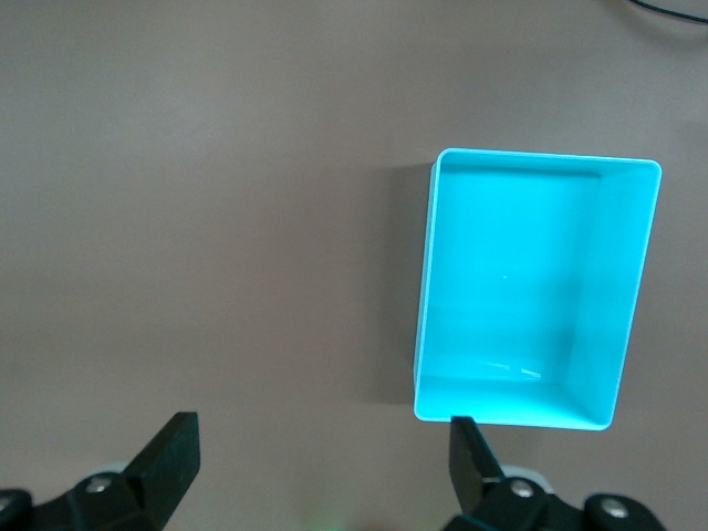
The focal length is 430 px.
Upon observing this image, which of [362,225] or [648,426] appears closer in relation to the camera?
[362,225]

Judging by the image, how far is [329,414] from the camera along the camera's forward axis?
0.63m

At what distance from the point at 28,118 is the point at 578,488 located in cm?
93.7

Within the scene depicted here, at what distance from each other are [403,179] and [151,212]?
1.116 feet

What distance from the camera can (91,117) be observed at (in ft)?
1.80

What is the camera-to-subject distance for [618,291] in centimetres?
51.4

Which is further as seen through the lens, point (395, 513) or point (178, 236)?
point (395, 513)

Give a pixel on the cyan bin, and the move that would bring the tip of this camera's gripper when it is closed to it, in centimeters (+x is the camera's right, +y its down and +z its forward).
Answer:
(531, 156), offset (19.8, -17.8, 29.2)

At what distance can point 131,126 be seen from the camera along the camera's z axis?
0.55 meters

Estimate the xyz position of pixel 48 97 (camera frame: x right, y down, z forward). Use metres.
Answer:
(-0.396, -0.218, 0.544)

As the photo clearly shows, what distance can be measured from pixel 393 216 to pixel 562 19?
0.31 metres

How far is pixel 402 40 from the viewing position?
524 mm

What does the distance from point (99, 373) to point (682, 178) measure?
2.788 feet

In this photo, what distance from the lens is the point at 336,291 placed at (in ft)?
1.94

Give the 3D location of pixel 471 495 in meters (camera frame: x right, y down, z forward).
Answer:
(0.032, 0.064, 0.119)

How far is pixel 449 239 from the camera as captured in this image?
57.3 cm

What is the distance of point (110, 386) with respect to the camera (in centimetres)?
62.7

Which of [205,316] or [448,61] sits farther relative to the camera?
[205,316]
